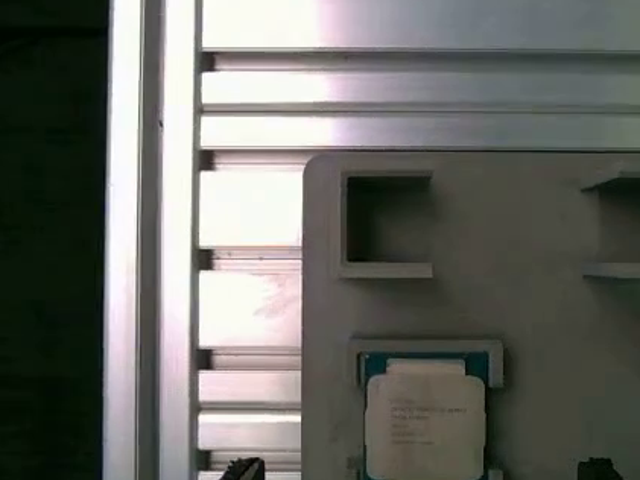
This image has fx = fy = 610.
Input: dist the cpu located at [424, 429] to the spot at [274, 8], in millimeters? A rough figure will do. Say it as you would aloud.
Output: one hundred seventy-four millimetres
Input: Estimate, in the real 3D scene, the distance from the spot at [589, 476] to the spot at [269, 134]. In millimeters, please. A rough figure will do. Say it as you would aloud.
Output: one hundred seventy millimetres
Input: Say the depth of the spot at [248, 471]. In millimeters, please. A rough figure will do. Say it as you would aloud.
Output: one hundred thirty-seven millimetres
